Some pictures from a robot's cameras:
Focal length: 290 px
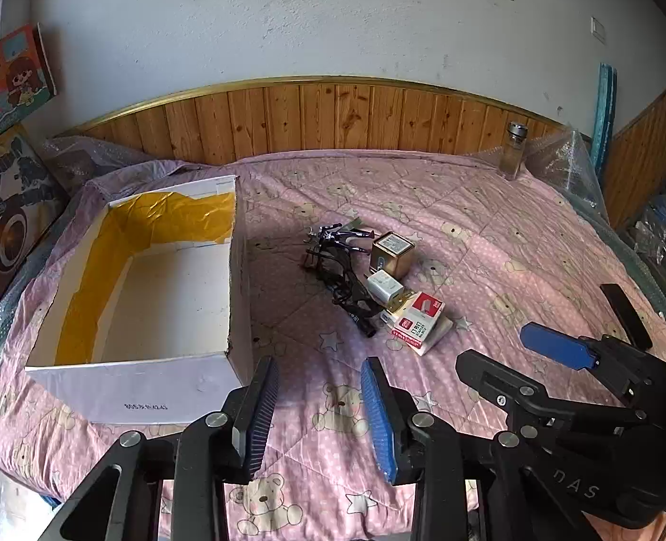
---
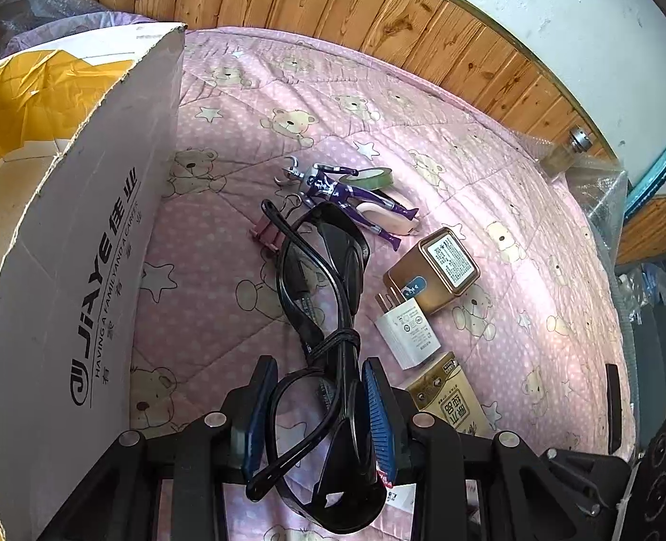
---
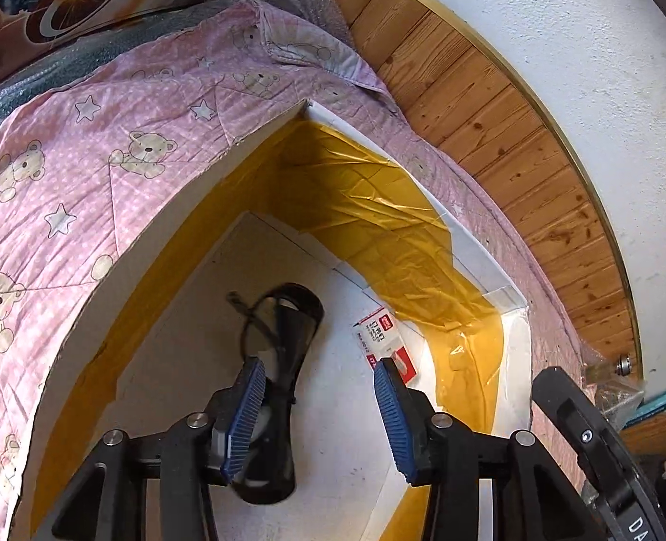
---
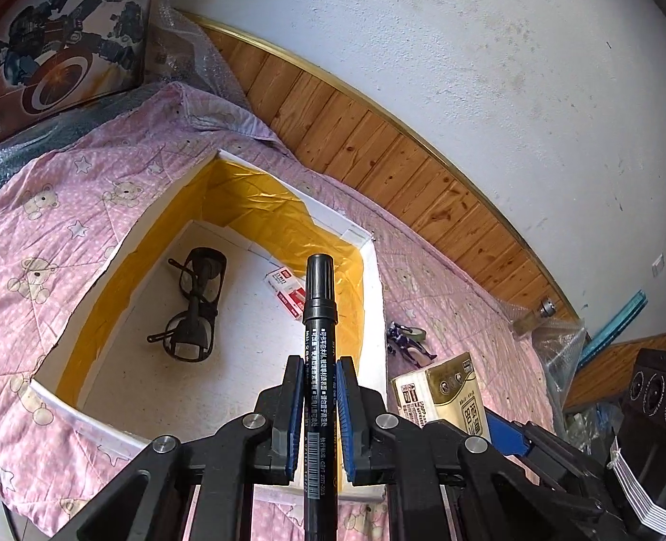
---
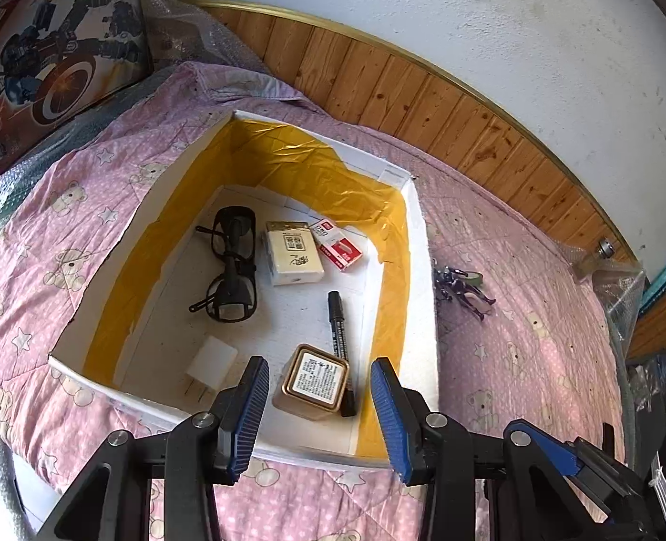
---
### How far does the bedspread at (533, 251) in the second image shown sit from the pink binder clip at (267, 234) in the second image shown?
about 0.376 metres

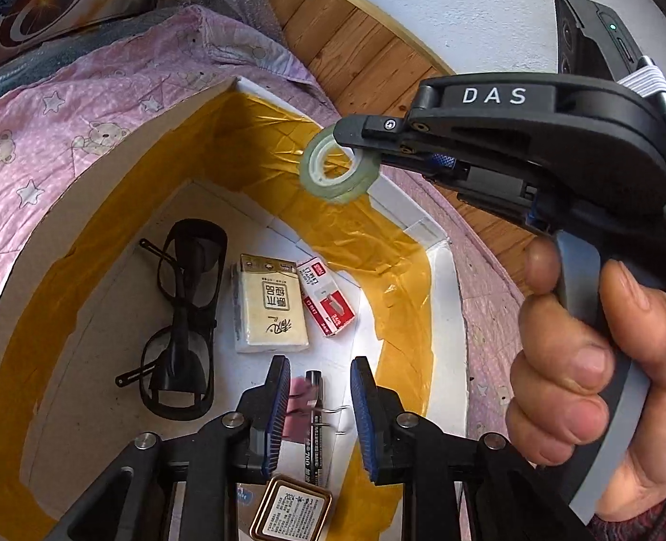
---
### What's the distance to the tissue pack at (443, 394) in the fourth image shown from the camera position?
about 0.115 metres

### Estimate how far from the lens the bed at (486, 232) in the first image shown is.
about 0.521 metres

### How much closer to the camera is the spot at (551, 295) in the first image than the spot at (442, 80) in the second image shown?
0.100 metres

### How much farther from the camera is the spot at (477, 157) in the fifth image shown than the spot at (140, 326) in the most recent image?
0.469 metres

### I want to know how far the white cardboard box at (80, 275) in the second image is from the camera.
about 0.071 metres

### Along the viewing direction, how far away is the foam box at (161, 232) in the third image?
about 0.092 metres

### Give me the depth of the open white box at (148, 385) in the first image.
about 0.186 metres

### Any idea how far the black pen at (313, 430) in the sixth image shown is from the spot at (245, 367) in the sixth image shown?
about 0.072 metres

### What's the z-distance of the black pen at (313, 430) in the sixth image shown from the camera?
about 0.202 metres

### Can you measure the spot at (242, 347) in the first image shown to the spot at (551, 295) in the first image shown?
about 0.468 metres

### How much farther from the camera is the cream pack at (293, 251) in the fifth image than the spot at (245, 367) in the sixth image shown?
0.109 metres

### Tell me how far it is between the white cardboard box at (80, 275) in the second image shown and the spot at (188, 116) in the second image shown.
about 0.239 metres

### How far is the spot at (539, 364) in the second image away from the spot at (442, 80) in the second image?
about 0.548 metres

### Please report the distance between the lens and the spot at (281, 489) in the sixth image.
about 0.131 metres

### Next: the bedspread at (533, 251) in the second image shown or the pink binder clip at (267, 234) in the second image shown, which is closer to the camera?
the pink binder clip

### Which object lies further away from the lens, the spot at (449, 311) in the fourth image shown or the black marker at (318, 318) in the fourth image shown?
the spot at (449, 311) in the fourth image shown

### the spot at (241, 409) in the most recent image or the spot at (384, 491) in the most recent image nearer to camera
the spot at (241, 409) in the most recent image

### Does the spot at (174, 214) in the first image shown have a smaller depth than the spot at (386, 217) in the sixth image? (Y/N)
N

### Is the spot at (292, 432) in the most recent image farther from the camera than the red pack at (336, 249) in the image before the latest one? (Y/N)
N

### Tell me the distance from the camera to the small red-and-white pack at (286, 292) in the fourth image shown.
about 0.370 metres

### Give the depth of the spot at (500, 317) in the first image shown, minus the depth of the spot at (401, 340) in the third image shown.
0.112 metres

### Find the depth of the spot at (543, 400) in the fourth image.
about 0.706 metres

